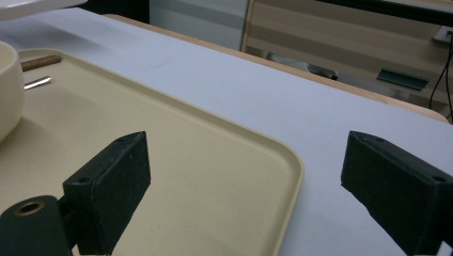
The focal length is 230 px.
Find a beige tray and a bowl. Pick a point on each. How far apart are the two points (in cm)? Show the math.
Beige tray: pixel (214, 210), depth ≈ 16.5 cm
Bowl: pixel (12, 77), depth ≈ 16.2 cm
Difference in the image plane ≈ 17.1 cm
Depth difference = 16.5 − 16.2 = 0.3 cm
Distance = √(difference in the image plane² + depth difference²) = √(17.1² + 0.3²) = 17.1 cm
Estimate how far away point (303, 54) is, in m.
1.345
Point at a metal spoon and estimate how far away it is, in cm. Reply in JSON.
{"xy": [43, 80], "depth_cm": 26.4}
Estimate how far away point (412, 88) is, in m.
1.173
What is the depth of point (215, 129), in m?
0.239
